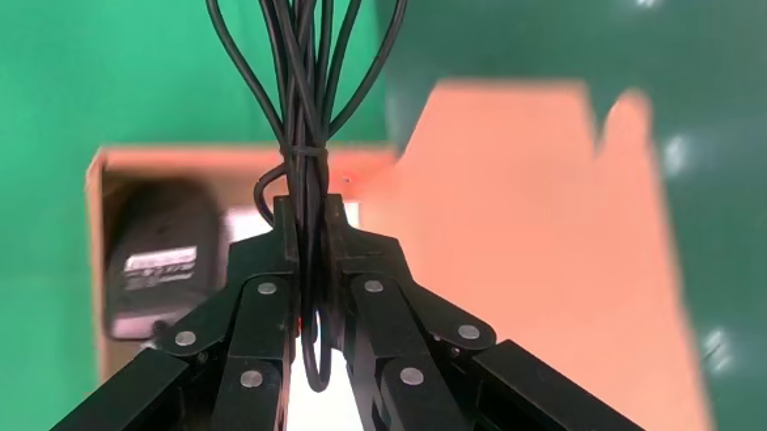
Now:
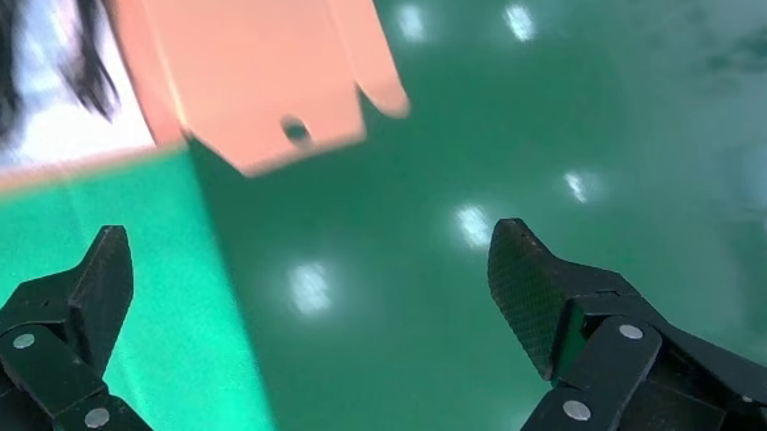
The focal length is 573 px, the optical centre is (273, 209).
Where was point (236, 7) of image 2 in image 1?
hidden
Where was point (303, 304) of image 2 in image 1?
out of view
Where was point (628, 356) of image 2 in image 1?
on the gripper
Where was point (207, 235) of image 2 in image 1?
out of view
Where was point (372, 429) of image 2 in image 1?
out of view
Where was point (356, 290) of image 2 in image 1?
out of view
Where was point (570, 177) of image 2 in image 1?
out of view
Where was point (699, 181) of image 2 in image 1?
out of view
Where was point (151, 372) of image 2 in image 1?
out of view
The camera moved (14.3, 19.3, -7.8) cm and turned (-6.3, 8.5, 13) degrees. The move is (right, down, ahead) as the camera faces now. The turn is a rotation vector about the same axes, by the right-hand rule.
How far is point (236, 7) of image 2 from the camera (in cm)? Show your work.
In image 1: hidden, so can't triangulate
Depth ≈ 46.0 cm
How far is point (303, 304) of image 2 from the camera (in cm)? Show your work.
In image 1: out of view, so can't triangulate
Depth ≈ 51.5 cm
